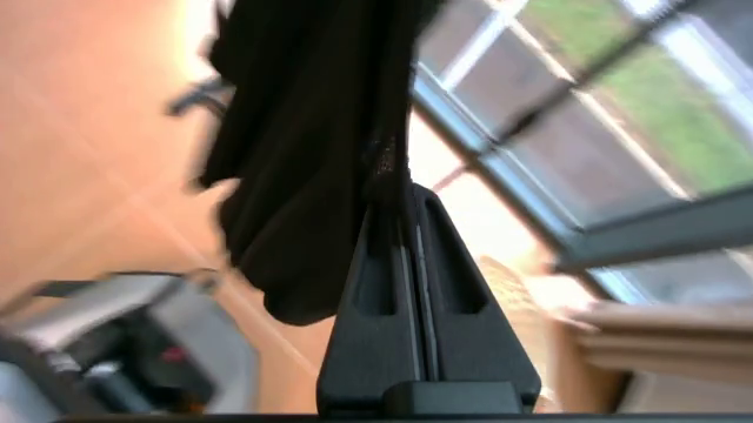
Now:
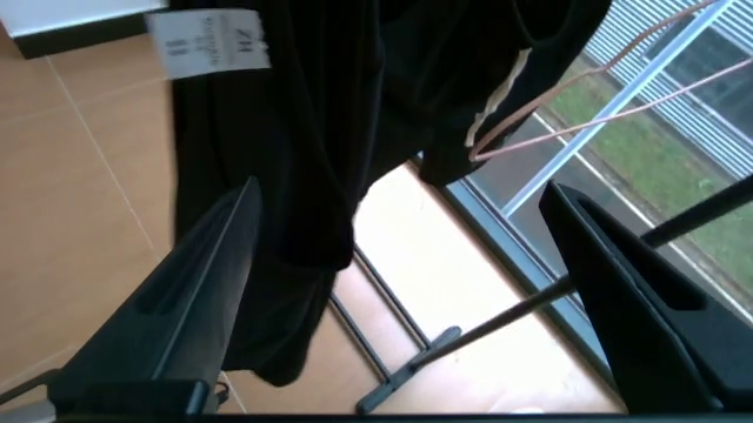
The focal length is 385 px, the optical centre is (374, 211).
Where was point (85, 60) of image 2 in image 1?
out of view
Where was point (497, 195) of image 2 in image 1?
[440, 70]
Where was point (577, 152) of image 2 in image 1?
[514, 18]
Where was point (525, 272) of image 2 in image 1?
[466, 138]
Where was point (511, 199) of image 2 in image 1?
[453, 72]
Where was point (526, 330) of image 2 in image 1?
[471, 193]
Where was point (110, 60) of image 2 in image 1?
out of view
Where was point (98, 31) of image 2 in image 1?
out of view
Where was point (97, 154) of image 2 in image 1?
out of view
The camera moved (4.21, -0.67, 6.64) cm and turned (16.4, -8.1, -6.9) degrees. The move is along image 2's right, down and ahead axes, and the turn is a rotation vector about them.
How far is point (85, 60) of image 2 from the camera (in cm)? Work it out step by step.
In image 1: out of view, so can't triangulate
Depth ≈ 144.7 cm
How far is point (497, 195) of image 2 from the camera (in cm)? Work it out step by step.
In image 1: (440, 70)
Lens distortion: small
With the camera's turn undone = (440, 70) rotated by (-16.4, 8.1, 6.9) degrees = (502, 195)
Parallax in x = 502 - 497 = 5 px, too small to triangulate
Depth ≈ 138.0 cm
